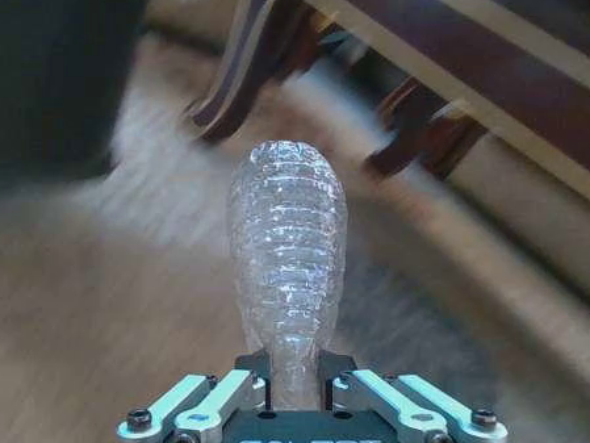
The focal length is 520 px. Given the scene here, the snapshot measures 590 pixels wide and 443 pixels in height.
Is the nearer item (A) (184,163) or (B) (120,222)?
(B) (120,222)

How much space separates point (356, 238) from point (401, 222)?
0.997 feet

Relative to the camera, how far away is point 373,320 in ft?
2.532

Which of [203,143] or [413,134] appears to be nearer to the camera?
[203,143]

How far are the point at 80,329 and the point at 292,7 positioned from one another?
24.55 inches

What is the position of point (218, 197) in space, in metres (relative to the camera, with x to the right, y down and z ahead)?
(-0.122, -0.037, 0.817)

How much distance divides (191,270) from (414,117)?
976mm

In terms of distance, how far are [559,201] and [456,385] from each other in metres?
1.141

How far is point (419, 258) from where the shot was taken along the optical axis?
113.3cm

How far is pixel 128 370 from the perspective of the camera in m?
0.434

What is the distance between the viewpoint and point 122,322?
47.6 centimetres

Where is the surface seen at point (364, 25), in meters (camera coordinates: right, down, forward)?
(0.095, -0.270, 0.731)

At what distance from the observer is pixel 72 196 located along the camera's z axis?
59.7 cm

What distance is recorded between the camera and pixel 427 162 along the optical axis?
1.923 metres

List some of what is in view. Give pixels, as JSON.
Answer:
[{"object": "clear ribbed plastic bottle", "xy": [287, 246]}]

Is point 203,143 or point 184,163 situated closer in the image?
point 184,163

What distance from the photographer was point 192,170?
84.7 centimetres

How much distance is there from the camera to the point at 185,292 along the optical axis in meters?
0.570
